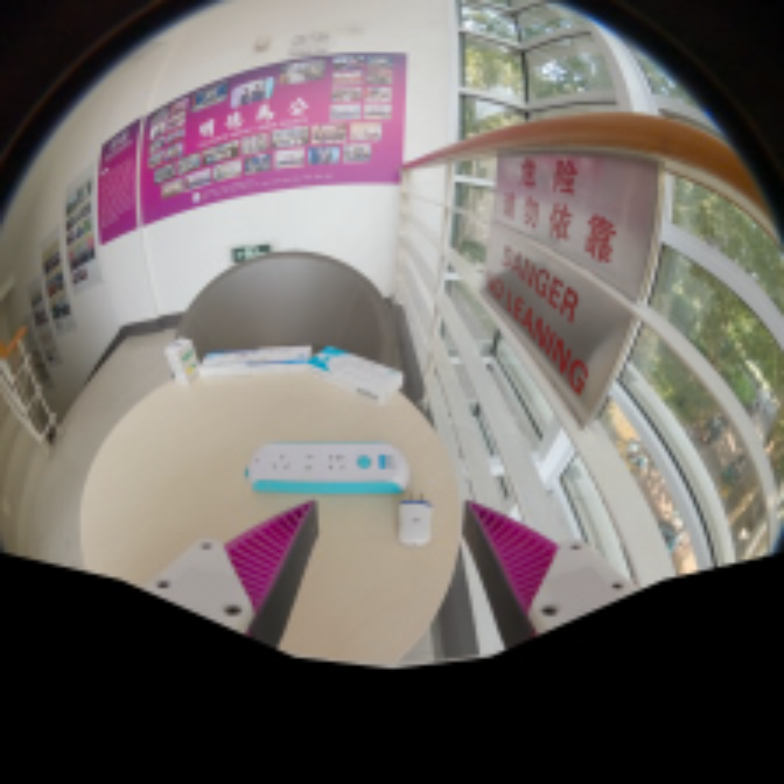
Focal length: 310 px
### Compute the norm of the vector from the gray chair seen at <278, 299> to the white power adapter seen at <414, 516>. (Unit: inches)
around 39.1 inches

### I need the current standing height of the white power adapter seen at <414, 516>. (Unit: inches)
around 0.6 inches

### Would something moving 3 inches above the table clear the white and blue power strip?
yes

